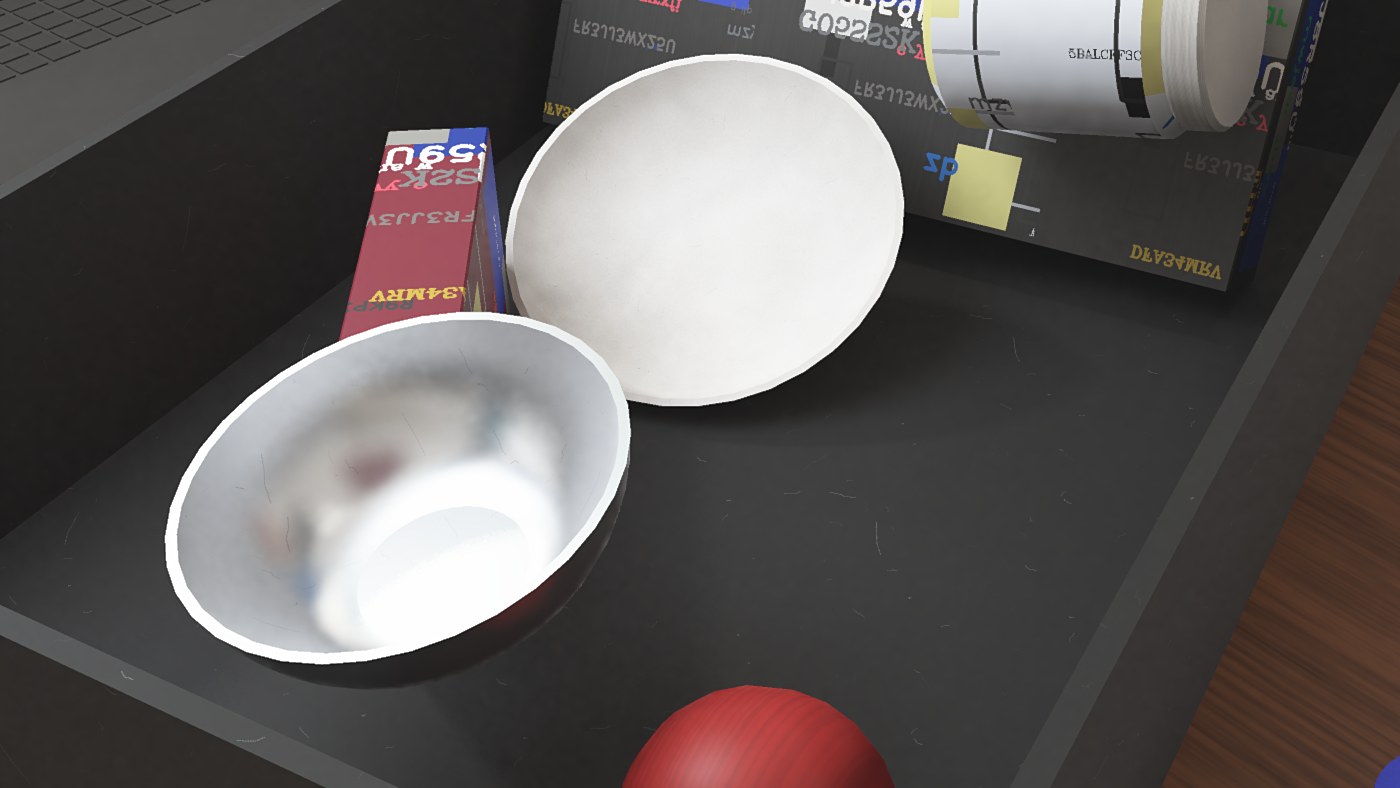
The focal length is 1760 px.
> Which is farther away in this picture, the spot at [123, 20] or the bowl seen at [404, 501]? Reply in plain English.
Out of the spot at [123, 20] and the bowl seen at [404, 501], the one further from the camera is the spot at [123, 20].
> ok so the spot at [278, 185] and the spot at [1124, 693], which one is further away from the camera in this shot
Reply in plain English.
Given the spot at [278, 185] and the spot at [1124, 693], the farther one from the lens is the spot at [278, 185].
> Can you tell me whether the spot at [60, 677] or the spot at [949, 280] is closer to the camera? Reply in plain English.
Checking the spot at [60, 677] against the spot at [949, 280], the one with less depth is the spot at [60, 677].
> In this picture, how far from the camera is the spot at [1254, 50]? Measure in cm. Reply in plain English.
The spot at [1254, 50] lies at roughly 64.1 cm from the camera.
> Where along the depth axis is the spot at [31, 516], counting from the camera? Measure in cm. Reply in plain English.
The camera is separated from the spot at [31, 516] by 63.1 cm.
> Give me the direct distance from the bowl seen at [404, 501] to the spot at [949, 280]. Measure in cm. Reply in plain English.
The Euclidean distance from the bowl seen at [404, 501] to the spot at [949, 280] measures 29.8 cm.
